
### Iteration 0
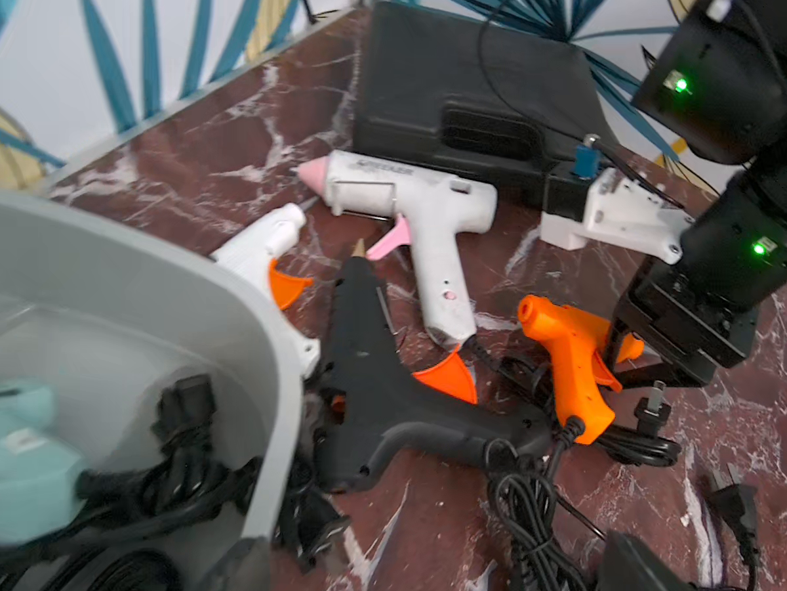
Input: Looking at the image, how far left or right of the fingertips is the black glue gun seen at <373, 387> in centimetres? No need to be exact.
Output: Left by 4 centimetres.
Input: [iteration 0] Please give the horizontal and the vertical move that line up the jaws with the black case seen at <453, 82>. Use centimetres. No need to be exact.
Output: Right by 2 centimetres / up by 7 centimetres.

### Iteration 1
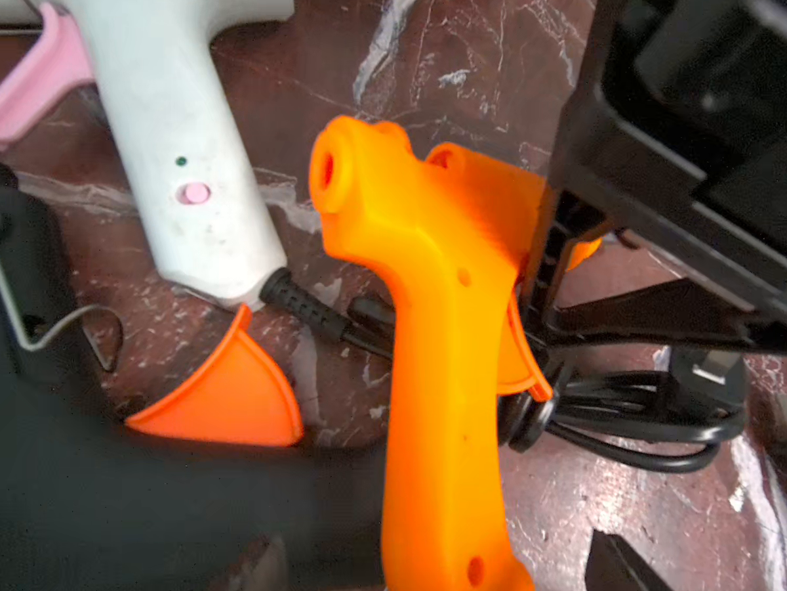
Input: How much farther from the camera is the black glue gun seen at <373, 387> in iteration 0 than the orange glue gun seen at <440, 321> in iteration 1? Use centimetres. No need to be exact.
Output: 17 centimetres.
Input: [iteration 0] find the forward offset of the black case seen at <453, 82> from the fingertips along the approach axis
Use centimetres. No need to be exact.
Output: 37 centimetres.
